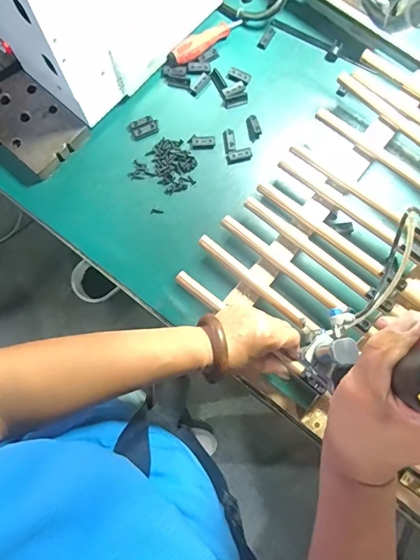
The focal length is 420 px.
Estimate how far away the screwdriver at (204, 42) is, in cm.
63.9
